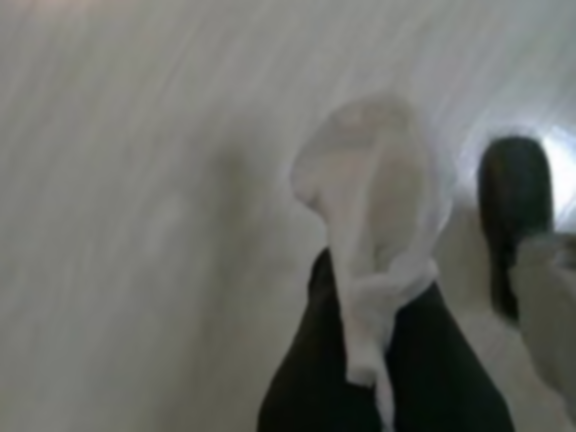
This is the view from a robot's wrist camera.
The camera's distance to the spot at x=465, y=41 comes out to 0.569 metres.
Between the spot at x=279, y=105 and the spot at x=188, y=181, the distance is 0.124 metres.
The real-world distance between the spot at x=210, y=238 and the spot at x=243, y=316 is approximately 0.089 metres.
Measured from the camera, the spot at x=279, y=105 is 0.603 metres away.
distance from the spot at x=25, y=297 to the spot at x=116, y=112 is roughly 0.232 metres
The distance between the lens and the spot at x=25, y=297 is 0.683 metres.
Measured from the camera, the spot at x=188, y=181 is 0.630 metres away.
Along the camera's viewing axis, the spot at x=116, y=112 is 0.638 metres out.
